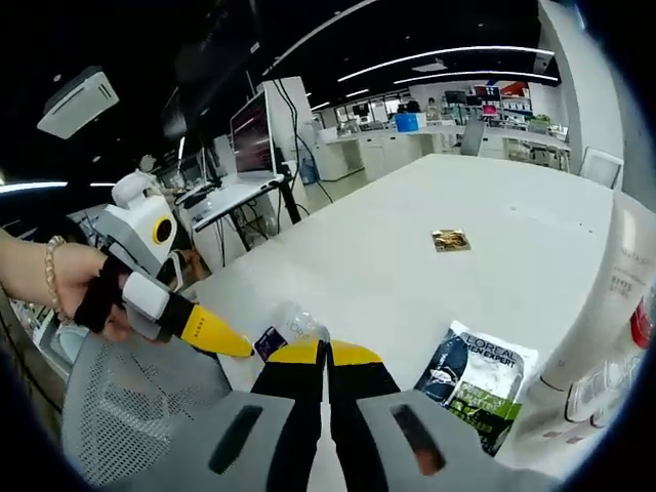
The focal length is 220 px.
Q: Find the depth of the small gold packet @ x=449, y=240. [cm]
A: Its depth is about 33 centimetres.
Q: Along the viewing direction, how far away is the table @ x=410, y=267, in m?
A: It's about 0.31 metres away.
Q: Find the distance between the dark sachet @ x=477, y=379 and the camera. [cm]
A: Roughly 13 centimetres.
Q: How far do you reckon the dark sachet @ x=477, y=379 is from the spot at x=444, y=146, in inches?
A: The distance is about 118 inches.
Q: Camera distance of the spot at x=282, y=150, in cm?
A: About 376 centimetres.
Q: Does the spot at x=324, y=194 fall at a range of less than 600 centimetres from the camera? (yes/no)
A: Yes
